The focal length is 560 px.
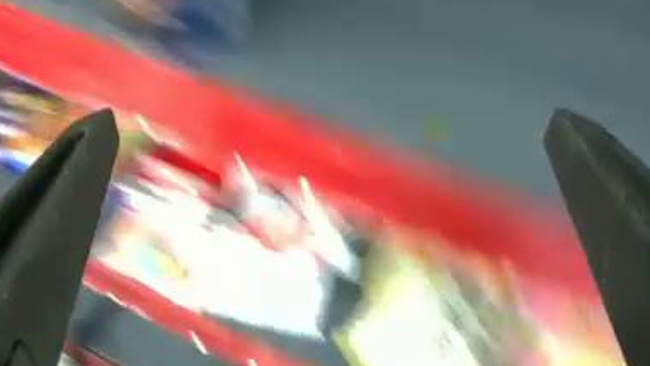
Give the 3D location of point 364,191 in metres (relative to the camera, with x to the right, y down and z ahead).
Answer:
(0.019, 0.004, 0.268)

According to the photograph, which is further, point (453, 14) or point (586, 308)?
point (453, 14)

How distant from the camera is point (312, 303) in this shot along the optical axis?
0.642 metres

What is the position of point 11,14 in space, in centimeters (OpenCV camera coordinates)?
(-17.6, -9.4, 29.7)

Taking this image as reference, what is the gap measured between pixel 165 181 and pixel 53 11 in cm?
39.9

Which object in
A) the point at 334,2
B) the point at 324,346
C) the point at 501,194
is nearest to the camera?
the point at 501,194

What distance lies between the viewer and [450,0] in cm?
33.1

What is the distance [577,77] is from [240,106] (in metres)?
0.179

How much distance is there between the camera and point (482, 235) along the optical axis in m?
0.258

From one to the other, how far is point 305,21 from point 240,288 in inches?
15.79

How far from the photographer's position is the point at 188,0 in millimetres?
238

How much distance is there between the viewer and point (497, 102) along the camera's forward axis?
11.30 inches

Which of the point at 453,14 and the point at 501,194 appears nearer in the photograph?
the point at 501,194

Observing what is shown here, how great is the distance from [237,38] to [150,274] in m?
0.427

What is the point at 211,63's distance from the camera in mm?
279

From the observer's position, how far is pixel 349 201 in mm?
274

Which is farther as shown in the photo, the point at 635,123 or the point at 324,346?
the point at 324,346

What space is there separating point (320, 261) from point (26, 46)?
16.64 inches

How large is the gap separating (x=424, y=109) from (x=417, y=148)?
0.027 metres

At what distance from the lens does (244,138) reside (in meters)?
0.277

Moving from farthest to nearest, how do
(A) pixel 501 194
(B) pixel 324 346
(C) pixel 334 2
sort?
(B) pixel 324 346, (C) pixel 334 2, (A) pixel 501 194

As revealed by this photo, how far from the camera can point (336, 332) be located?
63.8 cm

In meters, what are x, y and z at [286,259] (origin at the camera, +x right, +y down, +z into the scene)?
(-0.044, 0.087, 0.644)
